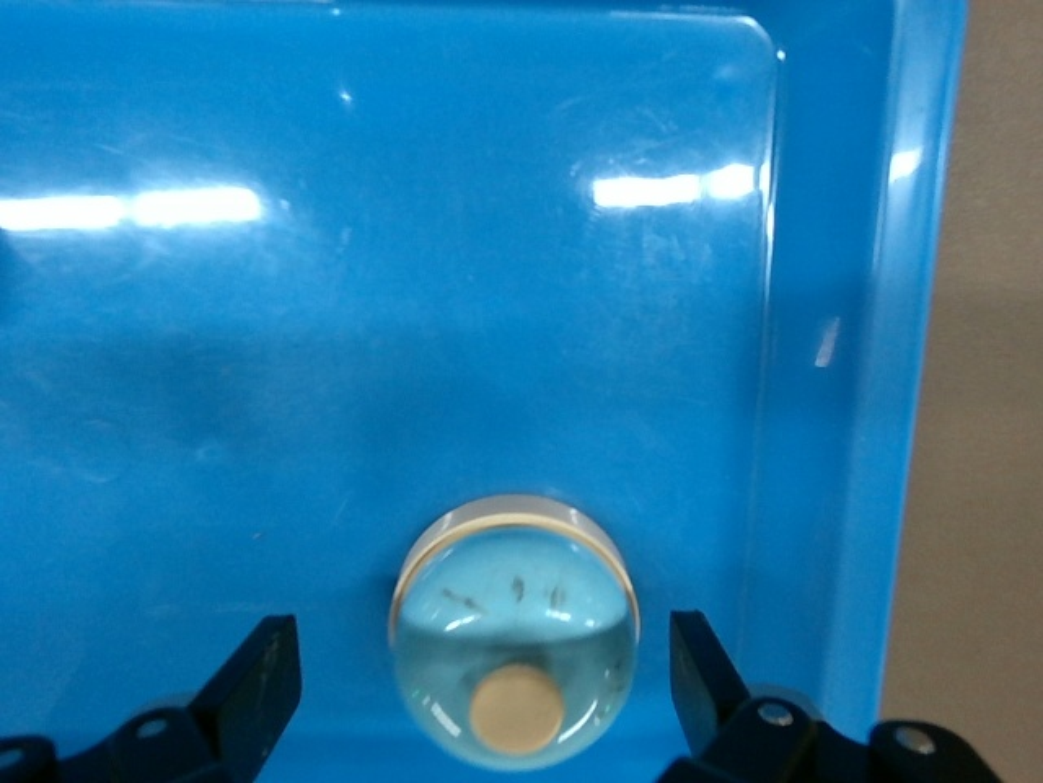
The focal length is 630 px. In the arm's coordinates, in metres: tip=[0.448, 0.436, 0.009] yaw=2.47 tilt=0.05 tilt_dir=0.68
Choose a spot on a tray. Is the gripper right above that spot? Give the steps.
Tray: at (326, 327)
Going straight down, the gripper lands at: (483, 623)
Error right in the image ~ -0.038 m
Error up in the image ~ 0.077 m
Image right, in the arm's axes = (cos(yaw), sin(yaw)) = (cos(2.47), sin(2.47)) = (-0.783, 0.622)
Image up, in the arm's axes = (-sin(yaw), cos(yaw)) = (-0.622, -0.783)
Move = error right * image right + error up * image up = -0.038 * (-0.783, 0.622) + 0.077 * (-0.622, -0.783) = (-0.018, -0.084) m
Target = tip + move = (0.448, 0.436) + (-0.018, -0.084) = (0.430, 0.352) m
Distance to move = sqrt((-0.018)**2 + (-0.084)**2) = 0.086 m
Lined up (within 0.02 m)? 0.086 >= 0.02, so no
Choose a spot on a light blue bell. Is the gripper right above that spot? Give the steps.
Light blue bell: at (512, 630)
Going straight down, the gripper lands at: (483, 623)
Error right in the image ~ 0.008 m
Error up in the image ~ 0.011 m
Image right, in the arm's axes = (cos(yaw), sin(yaw)) = (cos(2.47), sin(2.47)) = (-0.783, 0.622)
Image up, in the arm's axes = (-sin(yaw), cos(yaw)) = (-0.622, -0.783)
Move = error right * image right + error up * image up = 0.008 * (-0.783, 0.622) + 0.011 * (-0.622, -0.783) = (-0.013, -0.004) m
Target = tip + move = (0.448, 0.436) + (-0.013, -0.004) = (0.435, 0.432) m
Distance to move = sqrt((-0.013)**2 + (-0.004)**2) = 0.014 m
Lined up (within 0.02 m)? 0.014 < 0.02, so yes
